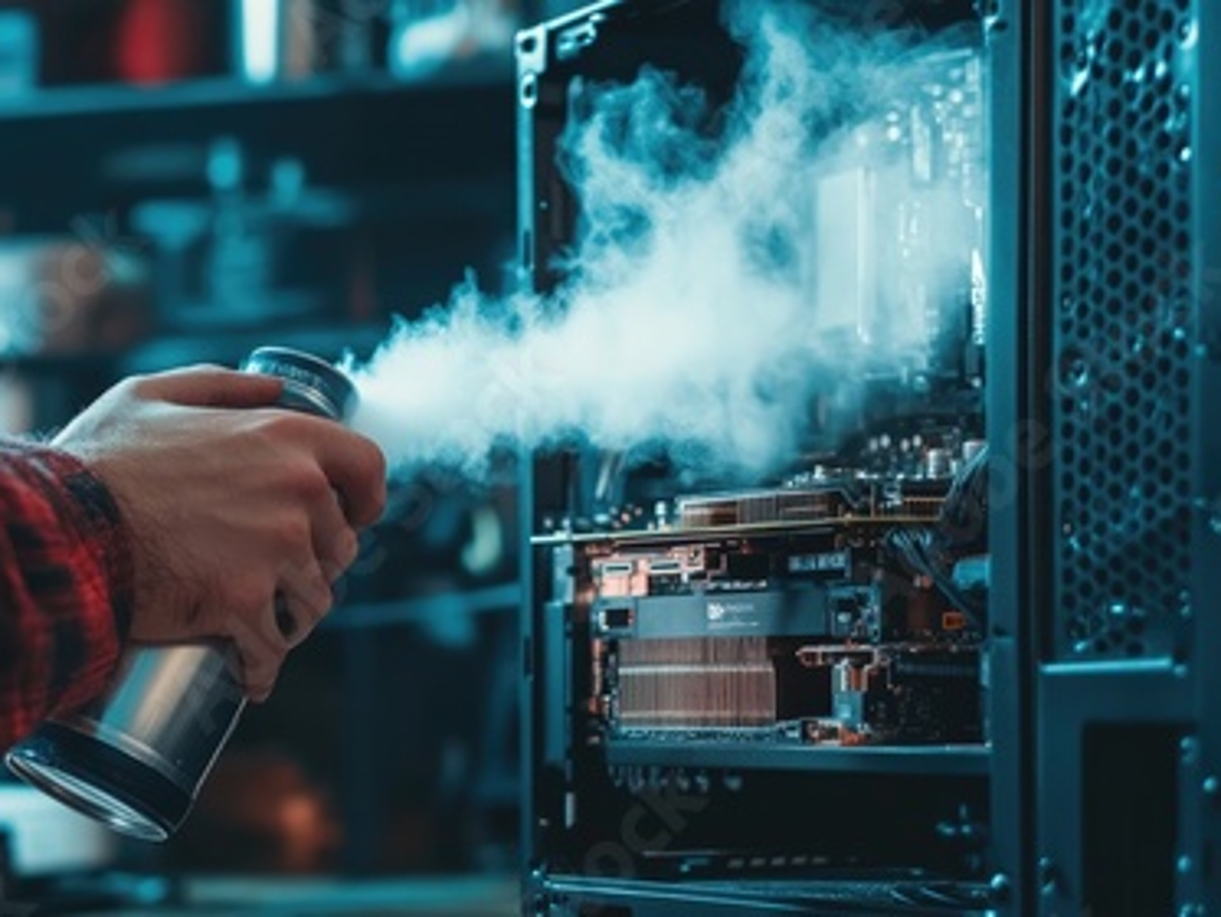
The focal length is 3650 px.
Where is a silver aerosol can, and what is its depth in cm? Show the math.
Location: (165, 689)
Endpoints: (99, 820), (328, 368)
Span in the image = √((328 − 99)² + (820 − 368)²) = 507 px
Real span ≈ 19.5 cm
Depth = focal length × real span / span in the image = 3650 × 19.5 / 507 = 140.4 cm
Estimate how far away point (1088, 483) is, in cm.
130.2
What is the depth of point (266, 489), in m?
1.313
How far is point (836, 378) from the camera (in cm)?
157.5
